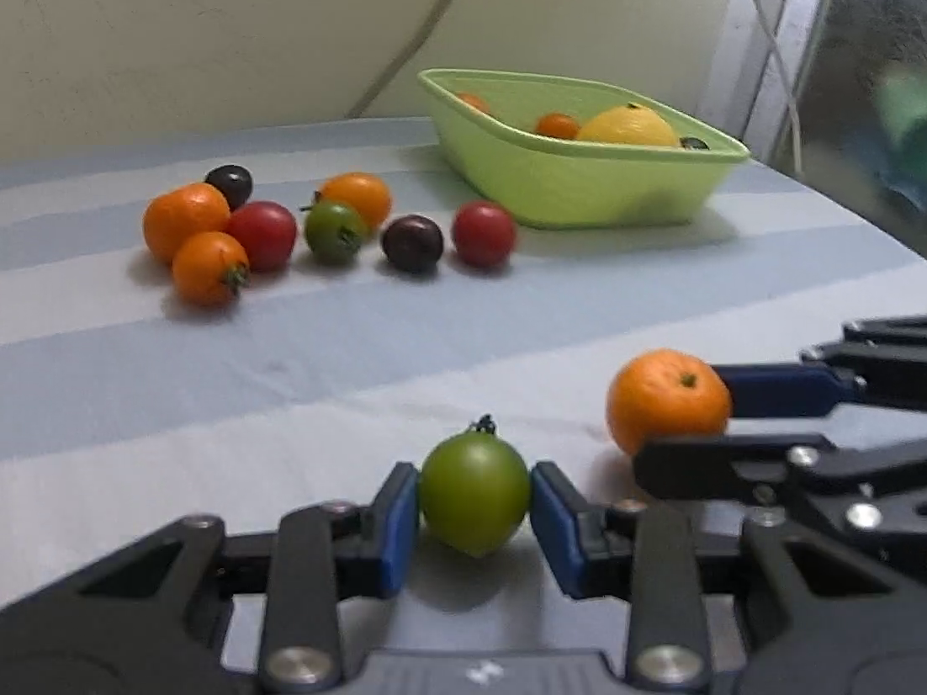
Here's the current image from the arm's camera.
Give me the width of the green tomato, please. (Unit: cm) 2.9 cm
